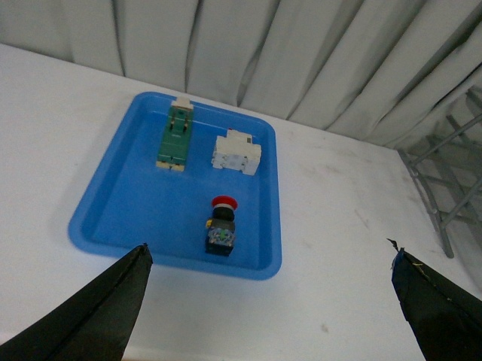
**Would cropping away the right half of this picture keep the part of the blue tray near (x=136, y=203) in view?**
Yes.

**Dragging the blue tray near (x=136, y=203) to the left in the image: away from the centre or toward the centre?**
Away from the centre.

